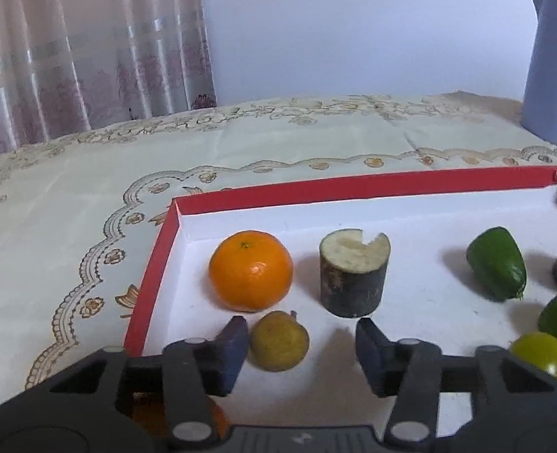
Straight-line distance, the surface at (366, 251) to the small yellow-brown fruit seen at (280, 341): 60mm.
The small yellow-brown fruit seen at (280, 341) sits 154mm from the camera.
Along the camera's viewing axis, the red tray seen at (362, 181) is 244mm out.
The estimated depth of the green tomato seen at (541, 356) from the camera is 116mm.
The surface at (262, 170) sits 345mm from the camera.
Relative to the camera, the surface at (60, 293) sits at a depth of 221mm.
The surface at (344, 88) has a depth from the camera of 1070mm.
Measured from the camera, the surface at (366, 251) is 176mm away.
